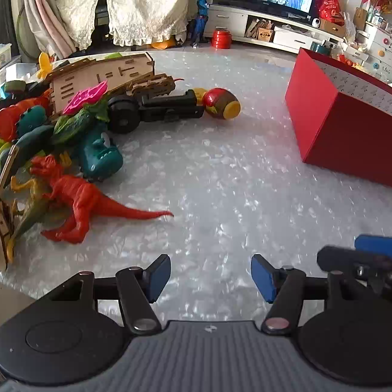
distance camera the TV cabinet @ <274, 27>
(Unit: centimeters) Estimated at 164.6 cm.
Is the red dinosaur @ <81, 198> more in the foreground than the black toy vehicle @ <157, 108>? Yes
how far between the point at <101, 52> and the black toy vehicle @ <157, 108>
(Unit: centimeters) About 193.9 cm, straight-line.
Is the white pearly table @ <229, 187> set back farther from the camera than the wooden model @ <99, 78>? No
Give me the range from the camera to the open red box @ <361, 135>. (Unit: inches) The open red box @ <361, 135> sits about 7.9 in away.
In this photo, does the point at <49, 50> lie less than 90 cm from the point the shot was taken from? No
